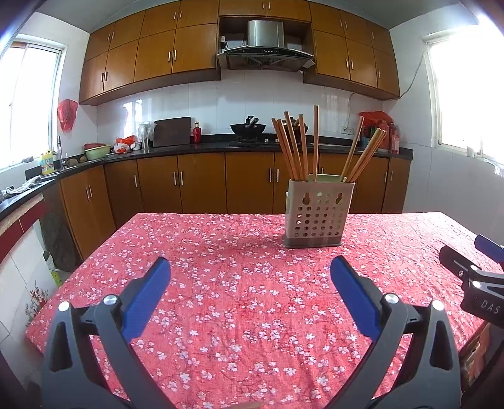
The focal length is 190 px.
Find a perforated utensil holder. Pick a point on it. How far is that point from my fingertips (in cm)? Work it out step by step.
Where the fingertips would meet: pixel (251, 255), depth ≈ 13.1 cm
Perforated utensil holder: pixel (317, 206), depth ≈ 35.9 cm
Forward = object depth - fingertip depth = 35.9 - 13.1 = 22.8 cm
Right of the fingertips ≈ 12.8 cm
Down from the fingertips ≈ -3.3 cm
Straight-line distance = √(forward² + right² + down²) = √(22.8² + 12.8² + (-3.3)²) = 26.4 cm
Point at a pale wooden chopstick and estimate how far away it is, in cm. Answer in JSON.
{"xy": [298, 165], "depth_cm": 32.2}
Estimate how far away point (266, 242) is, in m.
0.42
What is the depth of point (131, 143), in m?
1.78
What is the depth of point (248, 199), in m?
1.58
